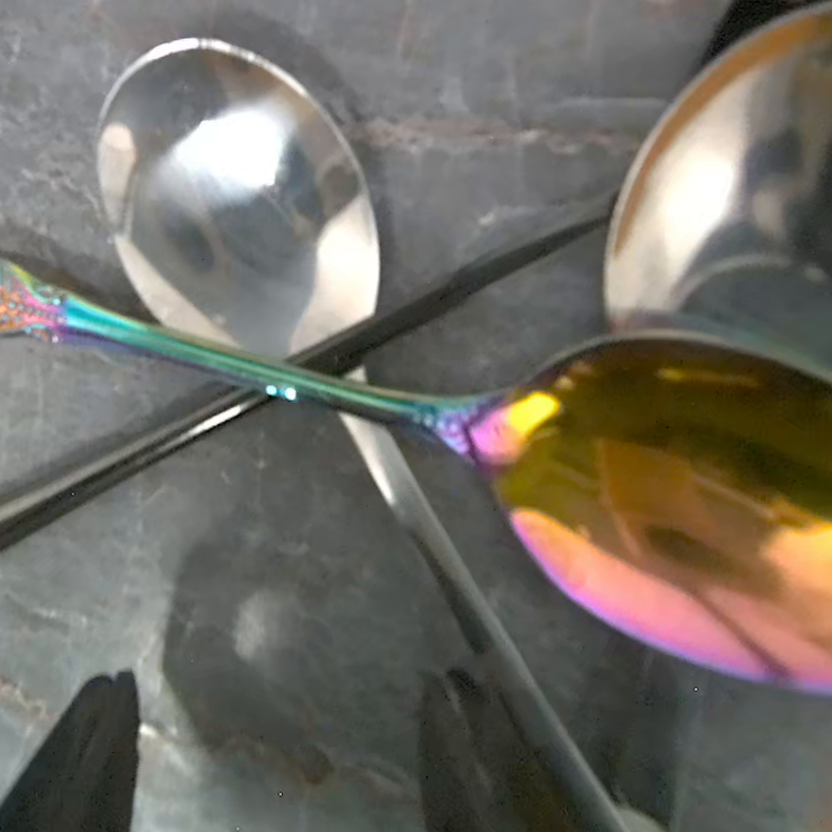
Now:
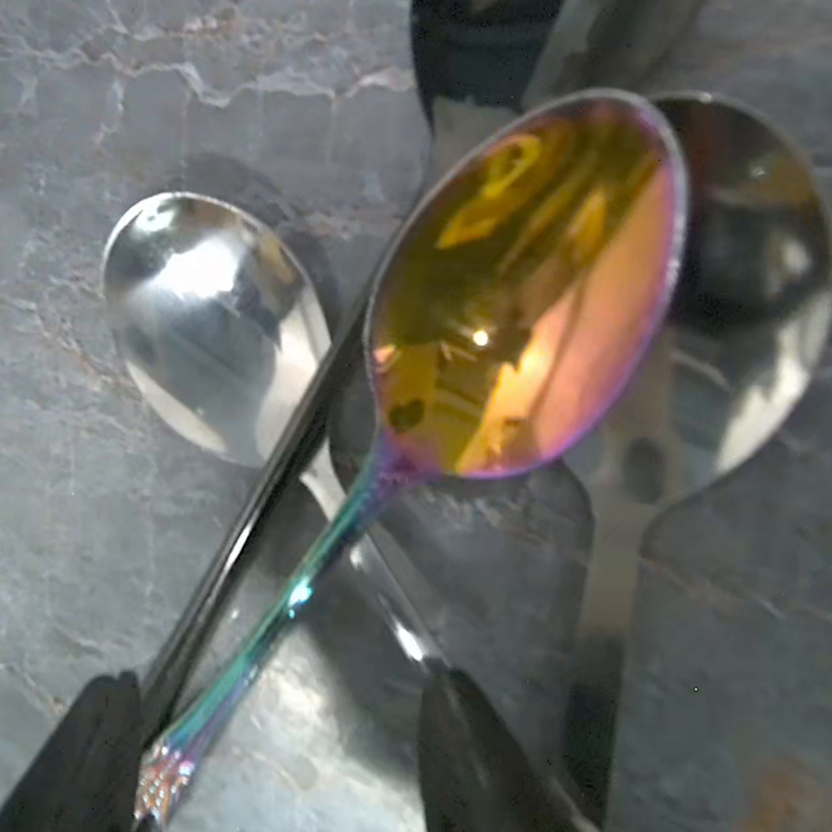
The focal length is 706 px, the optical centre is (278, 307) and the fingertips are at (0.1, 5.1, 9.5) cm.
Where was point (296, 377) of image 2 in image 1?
[340, 289]
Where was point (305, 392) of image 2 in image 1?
[353, 324]
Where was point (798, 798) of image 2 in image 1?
out of view
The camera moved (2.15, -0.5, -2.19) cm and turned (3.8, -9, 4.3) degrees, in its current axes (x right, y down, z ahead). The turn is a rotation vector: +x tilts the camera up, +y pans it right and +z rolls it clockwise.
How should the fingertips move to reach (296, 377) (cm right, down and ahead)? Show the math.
Same point in image 1: (340, 289)
Lens distortion: small
Corrected for the turn = (340, 289) rotated by (-3.8, 9, -4.3) degrees = (454, 327)
Shift in x = 454 - 296 = 158 px
Pixels from centre = 454 - 278 = 176 px
Depth = (focal length * move right - pixels from centre * move ahead) / shift = (706 * 2.15 - 176 * (-2.19)) / 158 = (1517.9 - (-385.44)) / 158 = 1903.34 / 158 = 12.0 cm
Right of the camera = (x - centre x) * depth / focal length = (296 - 278) * 12.0 / 706 = 0.3 cm
Down from the camera = (y - centre y) * depth / focal length = (377 - 307) * 12.0 / 706 = 1.2 cm
Offset = (right, down, depth) - fingertips = (0.3, 1.2, 12.0) - (0.1, 5.1, 9.5) = (0.2, -3.9, 2.5) cm
Would the fingertips close on that exact spot? no
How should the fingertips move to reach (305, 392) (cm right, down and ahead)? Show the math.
Same point in image 1: (353, 324)
Lens distortion: small
Corrected for the turn = (353, 324) rotated by (-3.8, 9, -4.3) degrees = (471, 362)
Shift in x = 471 - 305 = 166 px
Pixels from centre = 471 - 278 = 193 px
Depth = (focal length * move right - pixels from centre * move ahead) / shift = (706 * 2.15 - 193 * (-2.19)) / 166 = (1517.9 - (-422.67)) / 166 = 1940.57 / 166 = 11.7 cm
Right of the camera = (x - centre x) * depth / focal length = (305 - 278) * 11.7 / 706 = 0.4 cm
Down from the camera = (y - centre y) * depth / focal length = (392 - 307) * 11.7 / 706 = 1.4 cm
Offset = (right, down, depth) - fingertips = (0.4, 1.4, 11.7) - (0.1, 5.1, 9.5) = (0.3, -3.7, 2.2) cm
Would the fingertips close on that exact spot? no
